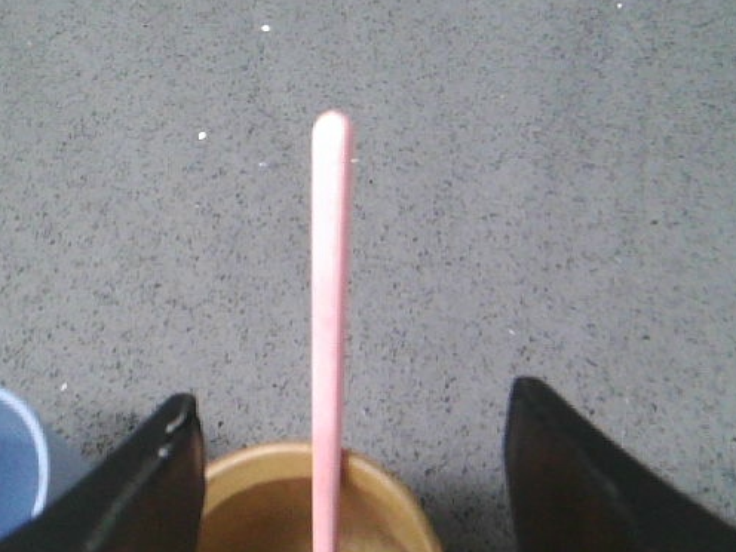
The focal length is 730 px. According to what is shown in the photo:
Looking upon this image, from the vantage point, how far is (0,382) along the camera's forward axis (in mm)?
358

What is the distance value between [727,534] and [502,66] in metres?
0.392

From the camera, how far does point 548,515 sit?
96 millimetres

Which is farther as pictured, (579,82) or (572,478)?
(579,82)

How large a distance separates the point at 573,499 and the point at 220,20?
1.502ft

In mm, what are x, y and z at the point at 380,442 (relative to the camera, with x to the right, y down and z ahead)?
(5, 73, 325)

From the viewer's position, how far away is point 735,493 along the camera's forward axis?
301mm

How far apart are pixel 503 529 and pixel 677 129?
0.232 m

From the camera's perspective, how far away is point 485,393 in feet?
1.087

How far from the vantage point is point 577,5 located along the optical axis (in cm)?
45.3

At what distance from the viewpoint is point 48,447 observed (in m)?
0.226

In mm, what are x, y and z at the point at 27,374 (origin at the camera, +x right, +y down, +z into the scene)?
(-167, 48, 359)

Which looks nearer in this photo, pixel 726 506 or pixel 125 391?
pixel 726 506

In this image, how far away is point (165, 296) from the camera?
0.375m

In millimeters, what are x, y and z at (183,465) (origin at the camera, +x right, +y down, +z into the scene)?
(-24, 25, 98)

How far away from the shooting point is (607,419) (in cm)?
32.1

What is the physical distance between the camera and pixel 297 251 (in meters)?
0.381

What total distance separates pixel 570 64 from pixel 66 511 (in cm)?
40.8

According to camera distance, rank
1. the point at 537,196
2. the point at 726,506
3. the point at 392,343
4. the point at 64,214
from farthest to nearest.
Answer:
the point at 64,214
the point at 537,196
the point at 392,343
the point at 726,506

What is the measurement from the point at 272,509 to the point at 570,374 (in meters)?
0.165

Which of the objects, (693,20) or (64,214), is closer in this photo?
(64,214)

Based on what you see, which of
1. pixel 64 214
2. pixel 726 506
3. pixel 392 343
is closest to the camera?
pixel 726 506

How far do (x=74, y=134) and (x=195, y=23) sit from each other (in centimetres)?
11.3
